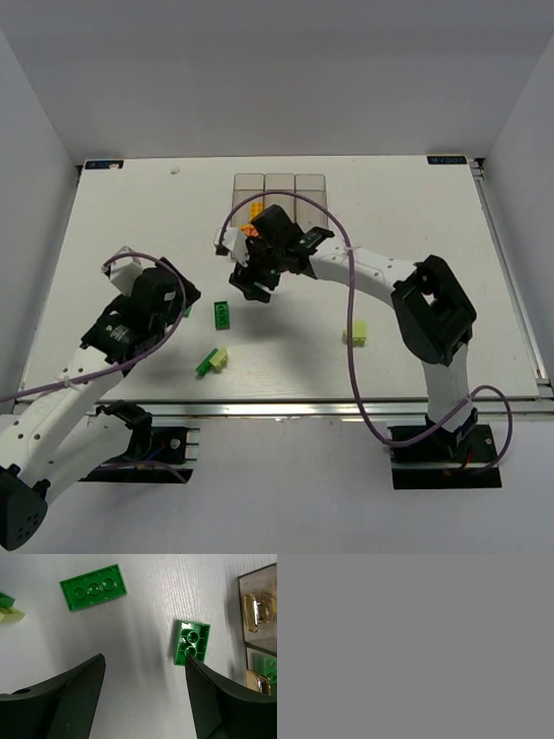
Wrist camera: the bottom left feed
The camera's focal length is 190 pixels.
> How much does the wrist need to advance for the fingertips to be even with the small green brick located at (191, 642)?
Around 0.040 m
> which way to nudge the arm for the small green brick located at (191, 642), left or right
Right
